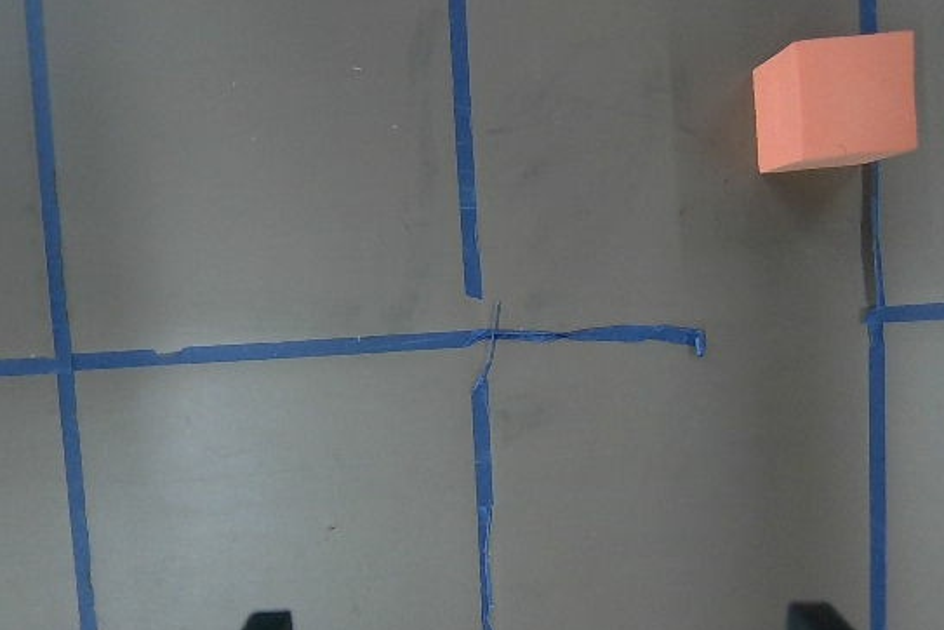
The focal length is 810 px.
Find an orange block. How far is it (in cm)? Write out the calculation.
Pixel: (837, 101)
Edges: (755, 109), (914, 95)
Apparent size = sqrt((914 - 755)^2 + (109 - 95)^2) = 160 px
Real size ≈ 8.1 cm
Depth = focal length * real size / apparent size = 810 * 8.1 / 160 = 41.0 cm
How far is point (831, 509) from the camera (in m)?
0.489
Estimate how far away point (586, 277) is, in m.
0.477
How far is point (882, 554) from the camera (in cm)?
49.2
